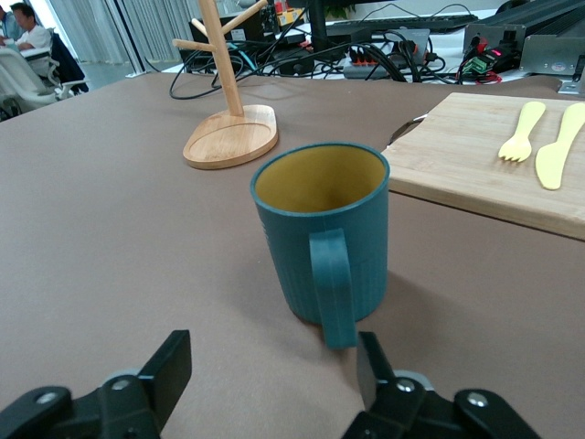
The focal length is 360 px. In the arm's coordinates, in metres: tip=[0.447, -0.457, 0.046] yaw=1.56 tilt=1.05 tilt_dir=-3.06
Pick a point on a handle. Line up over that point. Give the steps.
Handle: at (330, 261)
Where the gripper would land: (293, 413)
Error right in the image ≈ 0.033 m
Error up in the image ≈ 0.030 m
Image right, in the arm's axes = (cos(yaw), sin(yaw)) = (cos(1.56), sin(1.56)) = (0.011, 1.000)
Image up, in the arm's axes = (-sin(yaw), cos(yaw)) = (-1.000, 0.011)
Move = error right · image right + error up · image up = 0.033 · (0.011, 1.000) + 0.030 · (-1.000, 0.011) = (-0.030, 0.033) m
Target = tip + move = (0.447, -0.457) + (-0.030, 0.033) = (0.417, -0.424) m
Length of the move = √((-0.030)² + 0.033²) = 0.045 m
Lined up already (within 0.02 m)? 0.045 ≥ 0.02, so no
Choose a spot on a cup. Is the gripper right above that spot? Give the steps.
Cup: at (320, 196)
Where the gripper would land: (293, 413)
Error right in the image ≈ 0.031 m
Error up in the image ≈ 0.126 m
Image right, in the arm's axes = (cos(yaw), sin(yaw)) = (cos(1.56), sin(1.56)) = (0.011, 1.000)
Image up, in the arm's axes = (-sin(yaw), cos(yaw)) = (-1.000, 0.011)
Move = error right · image right + error up · image up = 0.031 · (0.011, 1.000) + 0.126 · (-1.000, 0.011) = (-0.126, 0.032) m
Target = tip + move = (0.447, -0.457) + (-0.126, 0.032) = (0.321, -0.425) m
Length of the move = √((-0.126)² + 0.032²) = 0.130 m
Lined up (within 0.02 m)? 0.130 ≥ 0.02, so no
